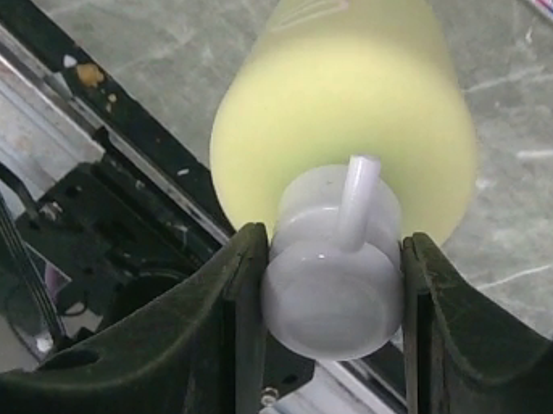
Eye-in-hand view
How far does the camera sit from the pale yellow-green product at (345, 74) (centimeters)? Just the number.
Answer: 15.6
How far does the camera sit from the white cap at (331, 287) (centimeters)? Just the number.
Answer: 13.0
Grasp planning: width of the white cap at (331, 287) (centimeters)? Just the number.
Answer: 2.7
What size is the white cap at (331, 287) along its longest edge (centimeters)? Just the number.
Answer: 4.4
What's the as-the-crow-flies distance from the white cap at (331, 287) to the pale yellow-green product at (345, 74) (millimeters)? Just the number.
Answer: 54
